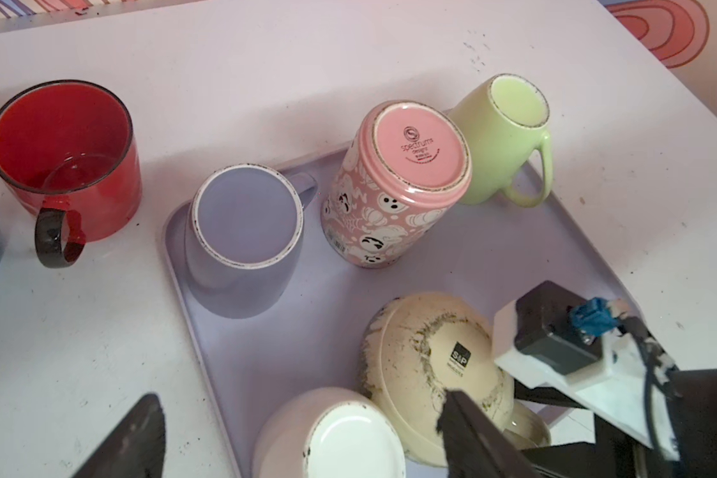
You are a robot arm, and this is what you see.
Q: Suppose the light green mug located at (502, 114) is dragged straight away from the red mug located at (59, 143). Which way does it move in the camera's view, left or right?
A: right
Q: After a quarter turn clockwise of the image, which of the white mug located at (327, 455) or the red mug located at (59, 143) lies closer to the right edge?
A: the red mug
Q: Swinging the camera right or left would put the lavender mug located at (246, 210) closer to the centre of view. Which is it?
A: left
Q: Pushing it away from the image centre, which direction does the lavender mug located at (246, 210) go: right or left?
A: left
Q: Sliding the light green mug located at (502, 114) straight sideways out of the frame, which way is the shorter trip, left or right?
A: right
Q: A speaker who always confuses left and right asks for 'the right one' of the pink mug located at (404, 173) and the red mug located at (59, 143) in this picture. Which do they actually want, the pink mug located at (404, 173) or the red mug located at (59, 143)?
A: the red mug
